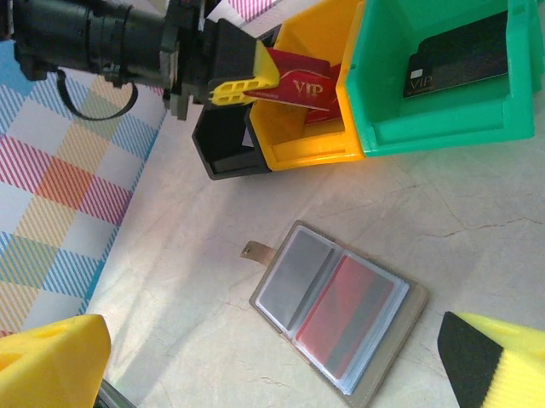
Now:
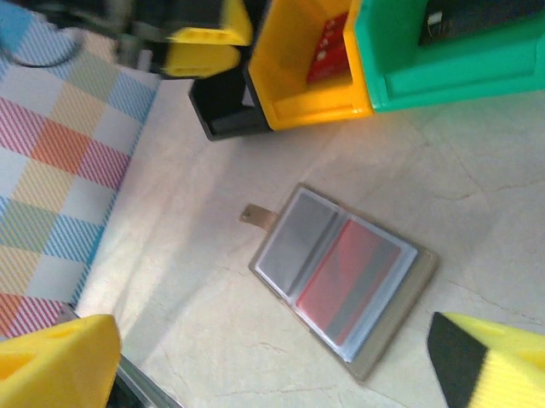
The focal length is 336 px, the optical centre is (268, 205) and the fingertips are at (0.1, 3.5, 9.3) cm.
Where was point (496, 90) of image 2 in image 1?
[472, 140]
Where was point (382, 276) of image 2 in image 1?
[377, 310]
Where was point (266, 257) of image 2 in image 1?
[267, 291]
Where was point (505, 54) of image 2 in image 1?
[478, 110]
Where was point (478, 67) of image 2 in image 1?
[455, 121]
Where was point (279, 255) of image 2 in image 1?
[279, 290]
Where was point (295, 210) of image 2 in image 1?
[294, 246]
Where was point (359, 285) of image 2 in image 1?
[356, 319]
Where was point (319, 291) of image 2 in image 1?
[318, 325]
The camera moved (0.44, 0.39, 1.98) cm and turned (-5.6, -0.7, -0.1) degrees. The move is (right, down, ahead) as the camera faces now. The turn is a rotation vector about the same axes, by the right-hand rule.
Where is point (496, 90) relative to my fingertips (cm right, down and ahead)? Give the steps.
Same point in image 1: (472, 140)
Lens distortion: small
Without the rotation = (472, 140) rotated by (5.6, 0.7, 0.1) degrees = (483, 105)
Shift in y = 105 - 90 = 15 px
Pixels from centre = 105 - 205 = -100 px
Depth = (focal length · move down - pixels from centre · move ahead) / shift = (336 · 0.39 - (-100) · 1.98) / 15 = (131.04 - (-198)) / 15 = 329.04 / 15 = 21.9 cm
Right of the camera ≈ 15.0 cm
Down from the camera ≈ -7.6 cm
Offset = (right, down, depth) - fingertips = (15.0, -7.6, 21.9) - (0.1, 3.5, 9.3) = (14.9, -11.1, 12.6) cm
Between the fingers? no
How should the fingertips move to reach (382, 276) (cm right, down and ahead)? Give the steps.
Same point in image 1: (377, 310)
Lens distortion: small
Without the rotation = (377, 310) rotated by (5.6, 0.7, 0.1) degrees = (379, 275)
Shift in x = 379 - 382 = -3 px, too small to triangulate
Depth by eye ≈ 24.0 cm
Right of the camera = (x - centre x) · depth / focal length = (382 - 268) · 24.0 / 336 = 8.1 cm
Down from the camera = (y - centre y) · depth / focal length = (276 - 205) · 24.0 / 336 = 5.1 cm
Offset = (right, down, depth) - fingertips = (8.1, 5.1, 24.0) - (0.1, 3.5, 9.3) = (8.0, 1.6, 14.7) cm
Between the fingers? no
